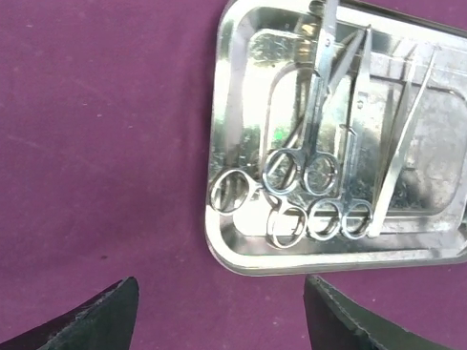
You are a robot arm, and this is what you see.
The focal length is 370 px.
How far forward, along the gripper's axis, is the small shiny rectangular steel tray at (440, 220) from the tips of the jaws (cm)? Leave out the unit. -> 10.9
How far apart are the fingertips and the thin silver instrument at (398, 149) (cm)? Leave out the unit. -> 17.5
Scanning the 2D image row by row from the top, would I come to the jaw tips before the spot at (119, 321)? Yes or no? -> yes
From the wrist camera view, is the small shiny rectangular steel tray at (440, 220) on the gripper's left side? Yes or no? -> no
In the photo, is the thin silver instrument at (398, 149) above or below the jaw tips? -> above
